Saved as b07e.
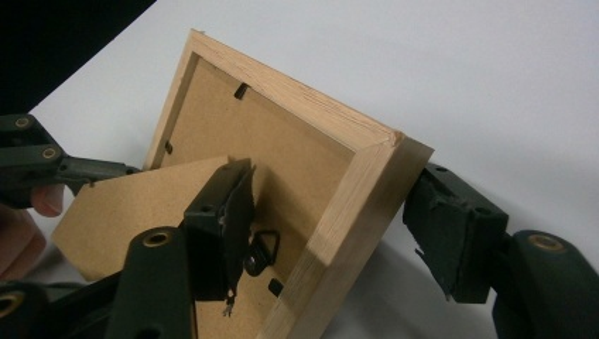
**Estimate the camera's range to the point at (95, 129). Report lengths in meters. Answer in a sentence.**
Relative to the camera, the point at (95, 129) sits at a depth of 0.300 metres.

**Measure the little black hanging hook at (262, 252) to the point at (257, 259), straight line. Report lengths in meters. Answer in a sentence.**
The estimated distance from the point at (257, 259) to the little black hanging hook at (262, 252) is 0.003 metres.

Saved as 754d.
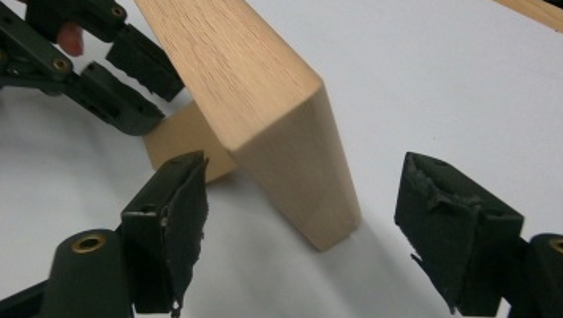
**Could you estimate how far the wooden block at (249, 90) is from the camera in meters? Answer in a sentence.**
The range from the camera to the wooden block at (249, 90) is 0.086 metres.

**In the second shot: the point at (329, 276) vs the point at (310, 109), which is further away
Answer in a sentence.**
Between the point at (329, 276) and the point at (310, 109), the one lying at greater depth is the point at (329, 276).

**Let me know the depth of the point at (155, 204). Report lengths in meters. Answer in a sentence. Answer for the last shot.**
The camera sees the point at (155, 204) at a depth of 0.070 metres.

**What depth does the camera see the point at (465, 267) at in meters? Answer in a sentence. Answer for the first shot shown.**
The point at (465, 267) has a depth from the camera of 0.069 metres.

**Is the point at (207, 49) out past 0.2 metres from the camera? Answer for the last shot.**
no

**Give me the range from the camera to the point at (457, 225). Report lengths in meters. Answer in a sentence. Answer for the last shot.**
Relative to the camera, the point at (457, 225) sits at a depth of 0.076 metres.

